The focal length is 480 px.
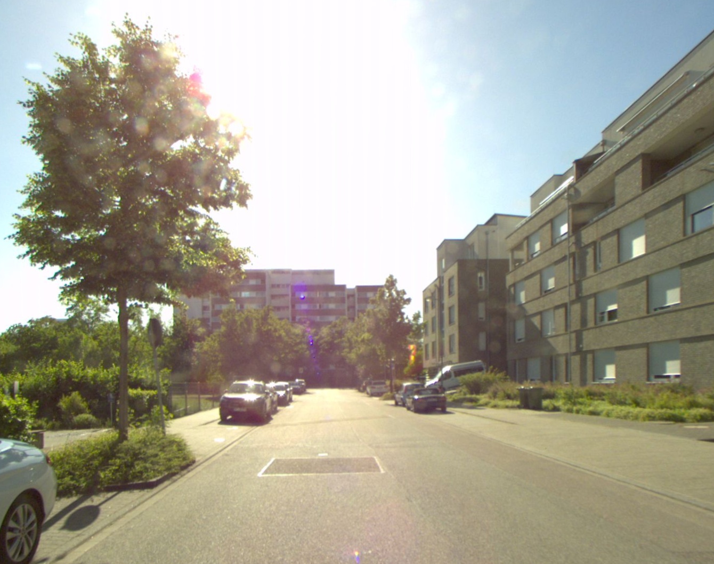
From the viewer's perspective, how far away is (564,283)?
31762 mm

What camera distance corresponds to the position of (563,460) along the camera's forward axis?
10142 millimetres

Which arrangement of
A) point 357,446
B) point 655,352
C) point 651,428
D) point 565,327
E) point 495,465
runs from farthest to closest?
point 565,327
point 655,352
point 651,428
point 357,446
point 495,465

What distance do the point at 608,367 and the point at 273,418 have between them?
1790cm

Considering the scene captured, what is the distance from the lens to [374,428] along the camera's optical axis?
55.6 feet

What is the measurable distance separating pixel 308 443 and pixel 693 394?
50.7 feet

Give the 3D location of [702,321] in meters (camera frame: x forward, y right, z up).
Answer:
(20.18, 13.44, -1.71)

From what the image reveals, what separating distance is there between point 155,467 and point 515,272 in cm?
3573

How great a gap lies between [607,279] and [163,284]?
25.3 m

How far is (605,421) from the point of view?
1748 cm

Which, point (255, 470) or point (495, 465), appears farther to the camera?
point (495, 465)

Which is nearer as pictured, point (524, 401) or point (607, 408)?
point (607, 408)

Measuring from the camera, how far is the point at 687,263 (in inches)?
843

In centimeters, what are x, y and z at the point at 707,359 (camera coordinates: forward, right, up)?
(1967, 1351, -312)

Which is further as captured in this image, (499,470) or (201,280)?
(499,470)

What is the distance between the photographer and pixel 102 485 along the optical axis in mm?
6362

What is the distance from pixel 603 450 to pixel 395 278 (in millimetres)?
31194

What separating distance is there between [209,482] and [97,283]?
3709 mm

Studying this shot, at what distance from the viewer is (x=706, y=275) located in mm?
20320

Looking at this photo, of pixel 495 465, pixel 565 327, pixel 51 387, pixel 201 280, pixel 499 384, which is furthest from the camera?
pixel 565 327

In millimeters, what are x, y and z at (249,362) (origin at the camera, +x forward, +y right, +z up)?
(44401, -10195, -7475)

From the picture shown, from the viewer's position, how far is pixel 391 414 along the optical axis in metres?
24.4

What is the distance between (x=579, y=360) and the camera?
28.9 m
